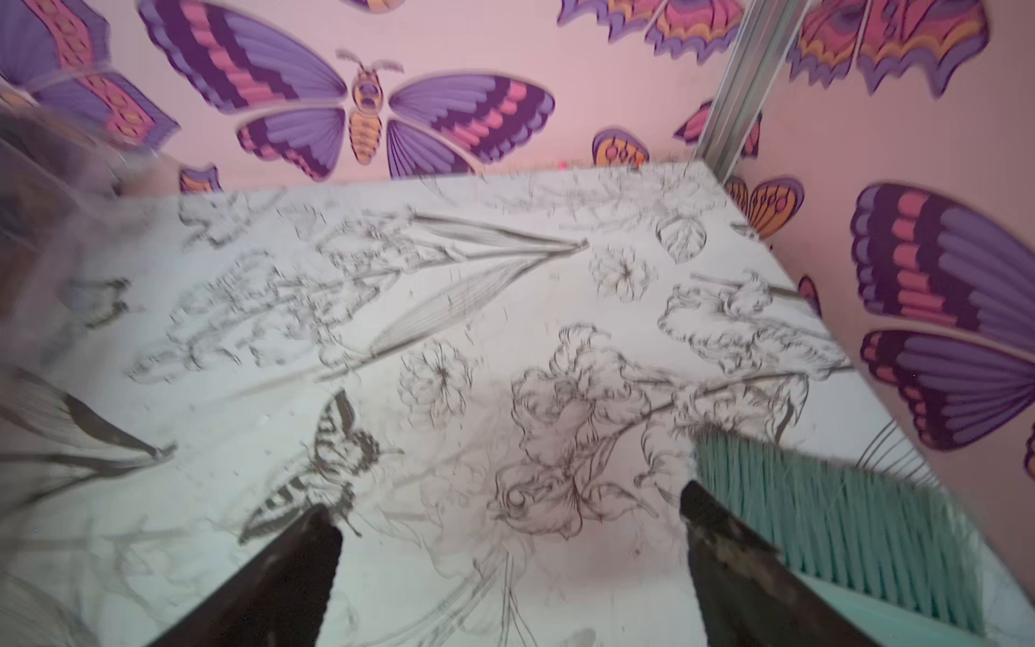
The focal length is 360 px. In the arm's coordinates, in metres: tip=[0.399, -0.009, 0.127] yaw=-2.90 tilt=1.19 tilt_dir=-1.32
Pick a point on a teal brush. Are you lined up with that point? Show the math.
Teal brush: at (840, 504)
Spot straight below the gripper: (517, 590)
Offset right in the image: about 0.175 m
Offset up in the image: about 0.036 m
Image right, in the arm's axes = (cos(yaw), sin(yaw)) = (cos(-2.90), sin(-2.90)) = (-0.971, -0.239)
Image up, in the arm's axes = (-sin(yaw), cos(yaw)) = (0.239, -0.971)
Move = offset right * image right + offset up * image up = 0.175 * (-0.971, -0.239) + 0.036 * (0.239, -0.971) = (-0.161, -0.077) m
Target = tip + move = (0.399, -0.009) + (-0.161, -0.077) = (0.238, -0.086) m
Length of the move = sqrt((-0.161)^2 + (-0.077)^2) = 0.178 m
Lined up (within 0.02 m)? 0.178 >= 0.02, so no
